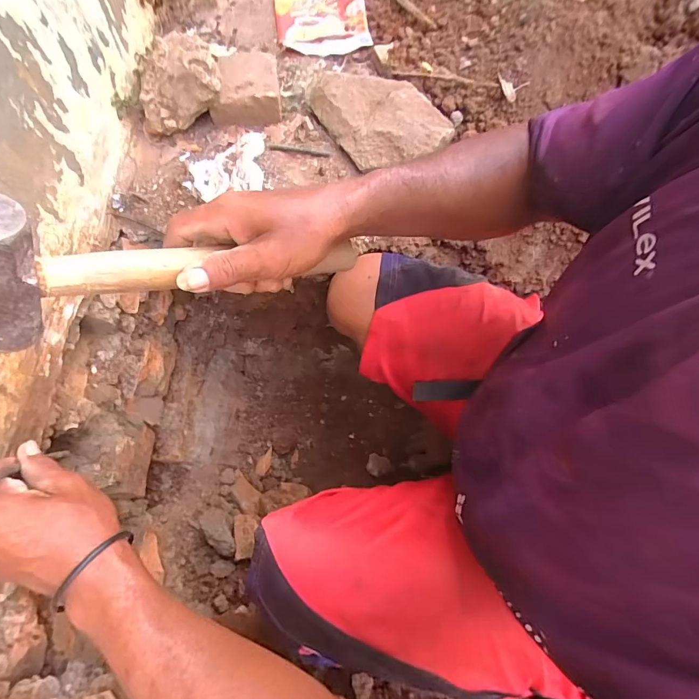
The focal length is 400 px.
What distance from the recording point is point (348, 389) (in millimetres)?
895

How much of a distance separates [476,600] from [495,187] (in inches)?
14.99

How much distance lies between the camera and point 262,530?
416 mm

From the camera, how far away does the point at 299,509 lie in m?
0.435

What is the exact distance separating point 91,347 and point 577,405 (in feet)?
1.860

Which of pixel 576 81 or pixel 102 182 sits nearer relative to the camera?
pixel 102 182

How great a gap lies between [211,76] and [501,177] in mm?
424

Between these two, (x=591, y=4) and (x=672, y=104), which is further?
(x=591, y=4)

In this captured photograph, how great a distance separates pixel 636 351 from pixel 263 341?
27.72 inches

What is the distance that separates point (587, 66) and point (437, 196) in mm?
460

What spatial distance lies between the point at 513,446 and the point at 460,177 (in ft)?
0.732

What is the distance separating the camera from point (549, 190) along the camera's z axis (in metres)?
0.337

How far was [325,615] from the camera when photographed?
1.231 feet

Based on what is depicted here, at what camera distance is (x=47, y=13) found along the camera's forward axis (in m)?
0.413

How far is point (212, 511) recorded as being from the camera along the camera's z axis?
70.5cm

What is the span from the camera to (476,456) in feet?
1.287

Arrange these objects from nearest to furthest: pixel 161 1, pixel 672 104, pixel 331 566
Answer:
1. pixel 672 104
2. pixel 331 566
3. pixel 161 1

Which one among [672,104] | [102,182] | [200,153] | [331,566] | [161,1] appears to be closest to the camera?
[672,104]

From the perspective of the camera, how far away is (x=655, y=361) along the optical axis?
0.681 feet

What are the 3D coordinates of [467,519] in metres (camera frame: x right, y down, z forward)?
(0.106, 0.154, 0.385)

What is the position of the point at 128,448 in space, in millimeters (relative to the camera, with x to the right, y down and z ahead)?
(-301, 132, 540)

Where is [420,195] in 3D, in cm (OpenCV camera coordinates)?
(5.8, -12.9, 33.3)

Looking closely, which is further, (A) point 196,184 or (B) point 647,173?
(A) point 196,184
